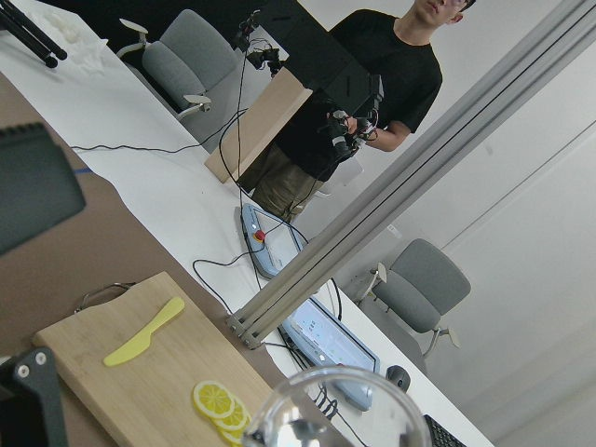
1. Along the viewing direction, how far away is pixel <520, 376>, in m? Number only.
2.546
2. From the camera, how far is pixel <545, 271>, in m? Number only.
2.392
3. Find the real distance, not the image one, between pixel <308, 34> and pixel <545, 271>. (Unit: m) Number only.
1.963
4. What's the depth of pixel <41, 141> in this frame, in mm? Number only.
133
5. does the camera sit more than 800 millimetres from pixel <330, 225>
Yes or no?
No.
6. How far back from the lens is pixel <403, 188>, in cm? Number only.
60.0
